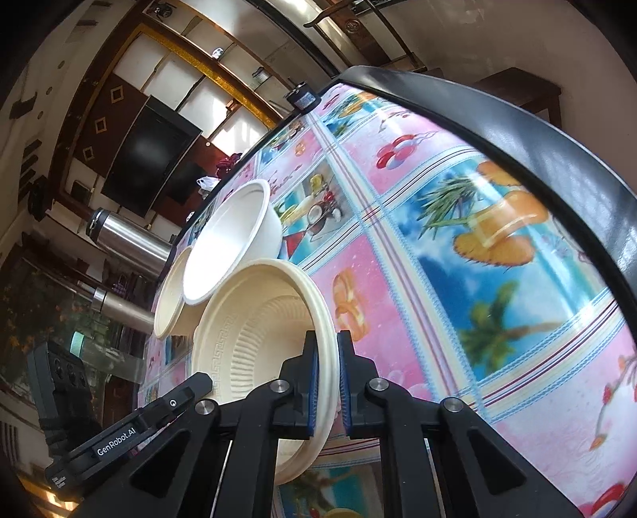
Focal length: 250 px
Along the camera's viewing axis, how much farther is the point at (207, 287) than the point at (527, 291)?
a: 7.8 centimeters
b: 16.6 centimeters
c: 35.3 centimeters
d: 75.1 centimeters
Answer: b
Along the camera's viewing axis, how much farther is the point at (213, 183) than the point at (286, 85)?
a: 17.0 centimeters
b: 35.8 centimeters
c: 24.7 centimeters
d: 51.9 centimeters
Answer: d
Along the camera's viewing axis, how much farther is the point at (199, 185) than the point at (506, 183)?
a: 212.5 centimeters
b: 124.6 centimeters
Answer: a
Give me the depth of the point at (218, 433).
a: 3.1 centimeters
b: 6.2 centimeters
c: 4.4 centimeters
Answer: b
